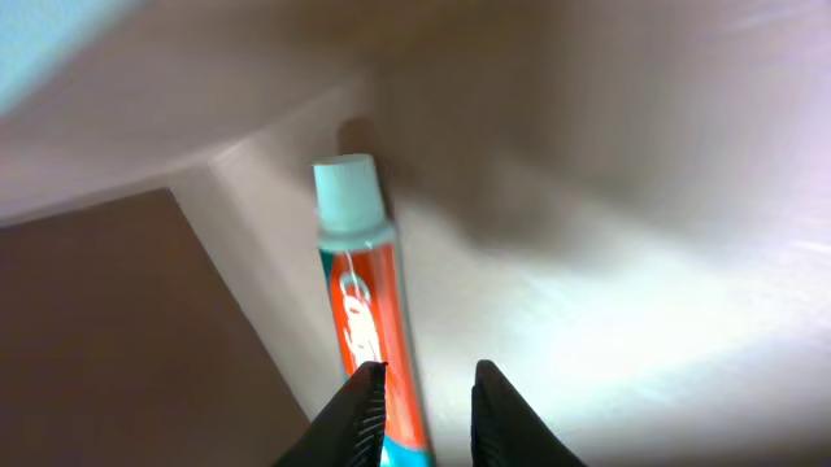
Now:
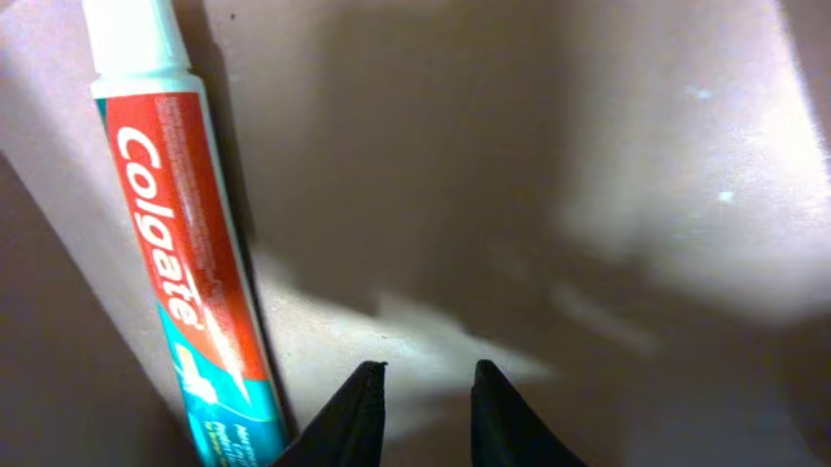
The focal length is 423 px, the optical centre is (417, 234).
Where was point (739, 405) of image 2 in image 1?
out of view
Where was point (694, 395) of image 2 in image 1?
out of view
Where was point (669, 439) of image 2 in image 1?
out of view
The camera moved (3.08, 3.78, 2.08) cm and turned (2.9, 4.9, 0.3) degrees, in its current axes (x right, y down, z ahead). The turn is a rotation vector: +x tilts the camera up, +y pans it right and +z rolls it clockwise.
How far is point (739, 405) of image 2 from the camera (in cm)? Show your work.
Match in image 1: out of view, so can't triangulate
Depth ≈ 10.6 cm
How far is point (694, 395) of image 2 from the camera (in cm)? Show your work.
Match in image 1: out of view, so can't triangulate
Depth ≈ 10.7 cm
